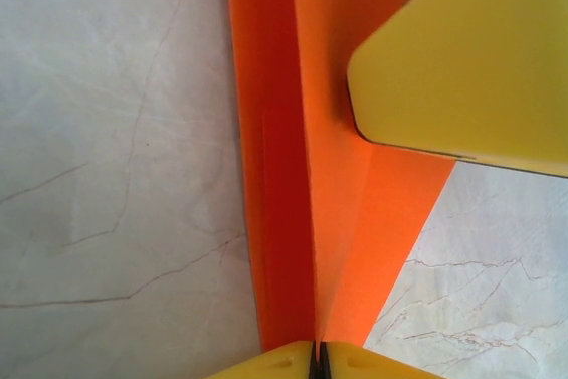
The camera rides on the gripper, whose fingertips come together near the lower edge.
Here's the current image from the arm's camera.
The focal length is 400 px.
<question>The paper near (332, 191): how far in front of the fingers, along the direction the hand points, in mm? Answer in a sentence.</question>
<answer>That'd be 21 millimeters.</answer>
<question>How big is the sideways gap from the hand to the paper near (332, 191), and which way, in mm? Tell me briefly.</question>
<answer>Should be 3 millimeters to the right.</answer>
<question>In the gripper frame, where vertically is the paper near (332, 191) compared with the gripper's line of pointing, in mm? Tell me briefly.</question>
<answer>Roughly 34 millimeters up.</answer>
